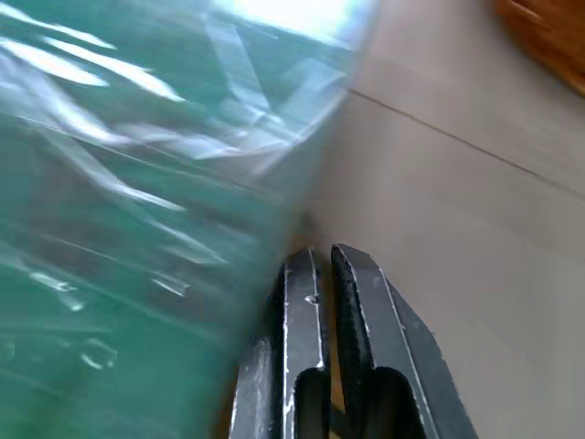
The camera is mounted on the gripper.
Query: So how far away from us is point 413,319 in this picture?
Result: about 68 mm
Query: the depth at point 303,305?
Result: about 70 mm
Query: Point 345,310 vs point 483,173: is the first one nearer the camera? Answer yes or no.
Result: yes
